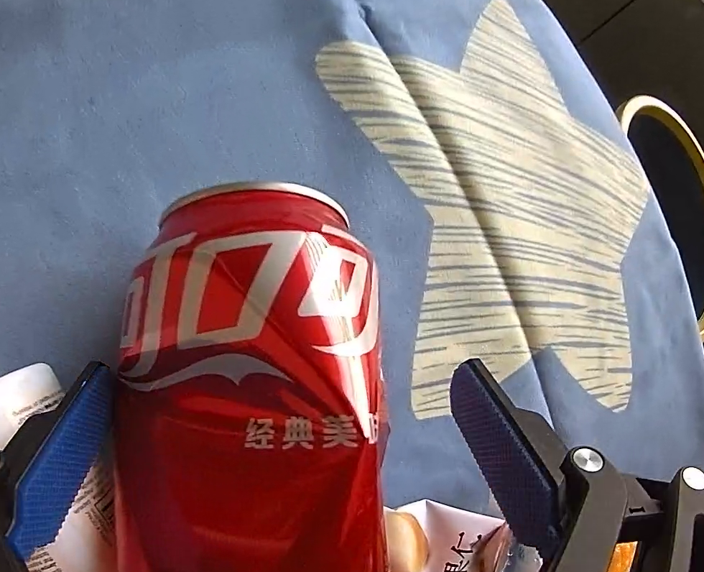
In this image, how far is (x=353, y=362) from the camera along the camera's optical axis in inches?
3.53

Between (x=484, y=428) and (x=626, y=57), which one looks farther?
(x=626, y=57)

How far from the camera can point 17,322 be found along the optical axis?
0.380 feet

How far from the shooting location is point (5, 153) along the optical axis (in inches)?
4.57

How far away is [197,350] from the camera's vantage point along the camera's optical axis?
89mm

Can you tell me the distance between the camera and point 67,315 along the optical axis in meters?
0.123

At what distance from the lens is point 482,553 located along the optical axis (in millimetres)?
115

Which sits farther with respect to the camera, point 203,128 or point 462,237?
point 462,237

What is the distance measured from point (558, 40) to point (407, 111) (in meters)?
0.142

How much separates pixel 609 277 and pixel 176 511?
8.61 inches

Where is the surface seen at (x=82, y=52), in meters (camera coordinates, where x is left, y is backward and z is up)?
(0.097, -0.124, 0.086)

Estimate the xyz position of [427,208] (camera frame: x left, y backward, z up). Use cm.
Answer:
(-3.0, -17.0, 3.0)

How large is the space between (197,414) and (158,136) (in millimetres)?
100

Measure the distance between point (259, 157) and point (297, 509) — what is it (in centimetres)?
11.5

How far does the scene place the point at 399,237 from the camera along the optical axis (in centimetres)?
16.5

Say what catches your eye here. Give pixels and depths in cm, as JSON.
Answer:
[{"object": "blue-clothed tabletop", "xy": [66, 121], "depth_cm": 12.4}]

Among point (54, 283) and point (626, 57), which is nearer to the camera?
point (54, 283)

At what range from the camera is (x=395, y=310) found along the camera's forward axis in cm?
16.1
